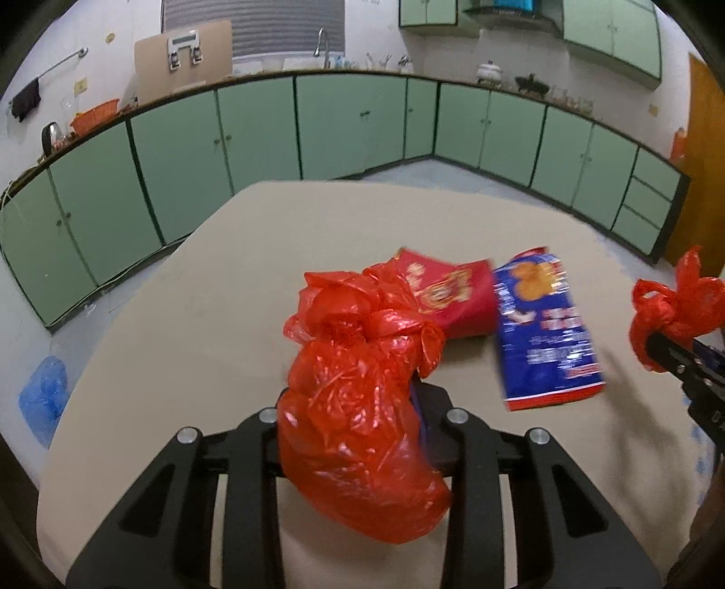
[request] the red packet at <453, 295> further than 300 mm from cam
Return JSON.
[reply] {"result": false}
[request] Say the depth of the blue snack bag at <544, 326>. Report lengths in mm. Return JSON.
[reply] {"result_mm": 178}
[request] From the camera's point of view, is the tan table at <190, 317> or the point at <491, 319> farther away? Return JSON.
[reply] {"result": "tan table at <190, 317>"}
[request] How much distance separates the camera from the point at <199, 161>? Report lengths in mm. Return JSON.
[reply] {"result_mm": 1079}
